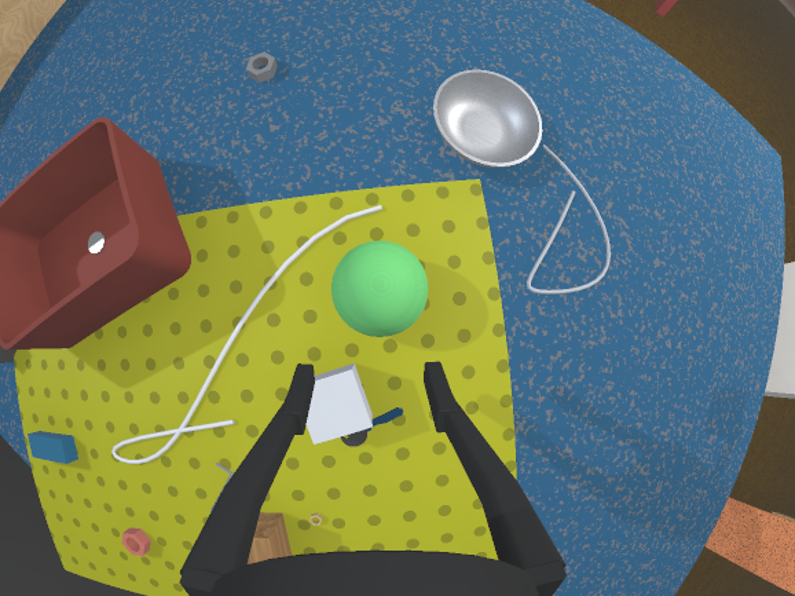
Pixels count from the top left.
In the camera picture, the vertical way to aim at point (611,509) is down.
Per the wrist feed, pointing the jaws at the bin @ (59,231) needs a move up.
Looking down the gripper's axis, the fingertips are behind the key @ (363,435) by 69 mm.
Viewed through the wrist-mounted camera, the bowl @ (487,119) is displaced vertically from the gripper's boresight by 144 mm up.
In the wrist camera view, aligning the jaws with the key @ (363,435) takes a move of 4 mm left and 100 mm down.
